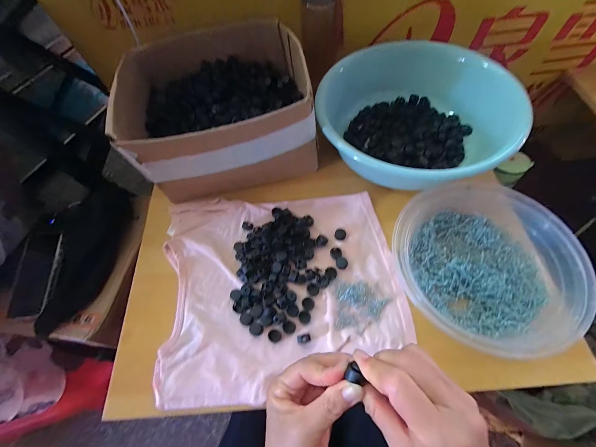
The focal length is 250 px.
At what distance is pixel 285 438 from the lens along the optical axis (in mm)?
211

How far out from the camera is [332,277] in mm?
358

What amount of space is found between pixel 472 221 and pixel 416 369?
0.277m

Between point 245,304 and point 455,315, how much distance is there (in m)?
0.272

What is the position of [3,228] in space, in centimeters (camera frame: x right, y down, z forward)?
(-61.8, 1.1, 53.3)

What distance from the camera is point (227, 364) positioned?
320 millimetres

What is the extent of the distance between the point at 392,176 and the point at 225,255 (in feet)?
0.917

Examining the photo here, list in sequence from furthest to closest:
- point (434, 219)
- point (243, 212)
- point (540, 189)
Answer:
point (540, 189)
point (243, 212)
point (434, 219)

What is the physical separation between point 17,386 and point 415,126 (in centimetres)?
89.9

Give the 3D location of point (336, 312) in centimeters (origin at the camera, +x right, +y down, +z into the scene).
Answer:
(5.1, 11.8, 33.8)

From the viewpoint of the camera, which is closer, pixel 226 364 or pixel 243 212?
pixel 226 364

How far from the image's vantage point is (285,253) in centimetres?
36.9

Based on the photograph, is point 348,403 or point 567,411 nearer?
point 348,403

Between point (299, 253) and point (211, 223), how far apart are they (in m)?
0.160

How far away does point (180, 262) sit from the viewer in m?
0.394

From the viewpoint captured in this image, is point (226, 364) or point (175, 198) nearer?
point (226, 364)

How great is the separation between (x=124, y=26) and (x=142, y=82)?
0.137 meters

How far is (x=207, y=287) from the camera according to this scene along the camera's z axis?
37.6 cm

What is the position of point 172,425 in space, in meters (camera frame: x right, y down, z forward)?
(-0.361, 0.580, 0.729)

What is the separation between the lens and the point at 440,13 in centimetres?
47.1

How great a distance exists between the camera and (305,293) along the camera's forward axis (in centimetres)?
35.2

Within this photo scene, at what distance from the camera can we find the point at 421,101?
48.2cm

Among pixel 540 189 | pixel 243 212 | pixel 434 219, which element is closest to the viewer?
pixel 434 219
